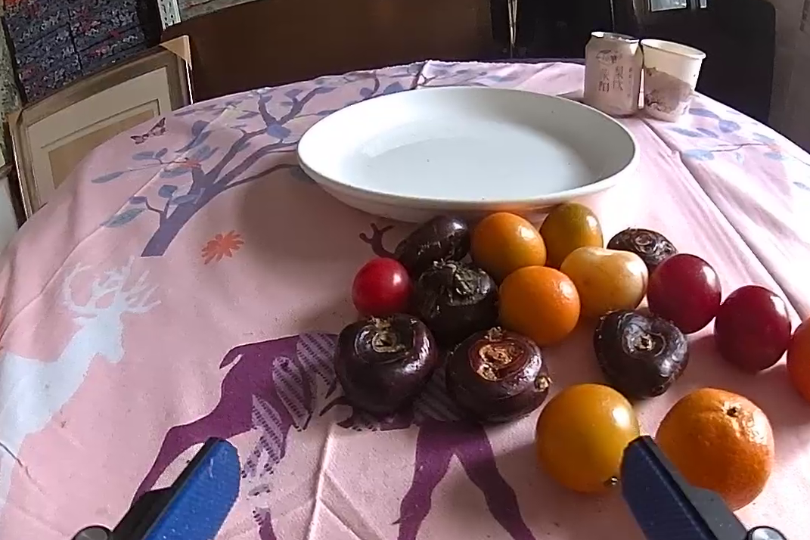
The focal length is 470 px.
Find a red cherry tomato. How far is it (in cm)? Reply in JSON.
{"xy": [382, 284], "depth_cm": 21.7}
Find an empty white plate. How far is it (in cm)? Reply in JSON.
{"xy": [466, 155], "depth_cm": 36.1}
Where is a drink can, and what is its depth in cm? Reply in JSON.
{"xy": [611, 67], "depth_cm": 41.8}
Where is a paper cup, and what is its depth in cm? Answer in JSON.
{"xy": [671, 67], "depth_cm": 39.4}
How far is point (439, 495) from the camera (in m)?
0.158
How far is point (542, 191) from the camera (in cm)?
30.8
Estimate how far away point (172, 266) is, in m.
0.282
